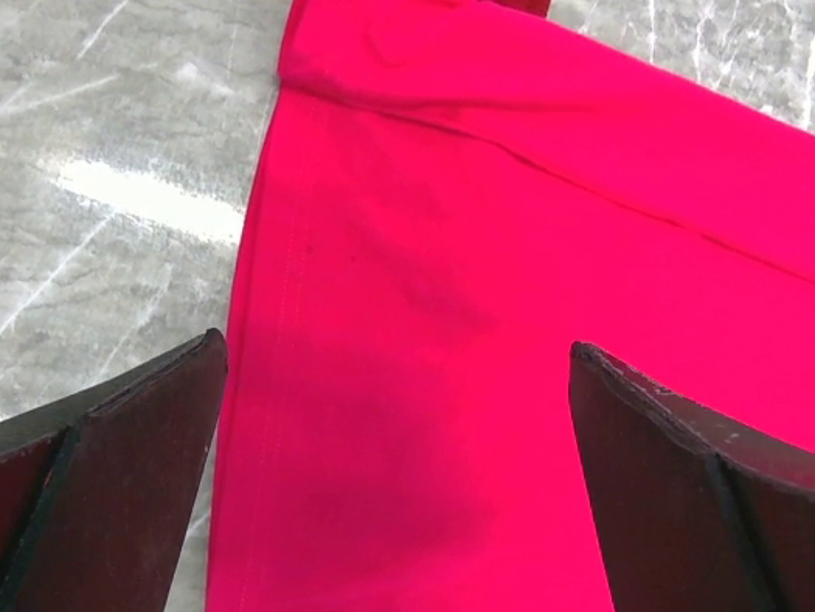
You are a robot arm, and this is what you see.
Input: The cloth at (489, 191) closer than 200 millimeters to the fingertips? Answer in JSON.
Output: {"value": true}
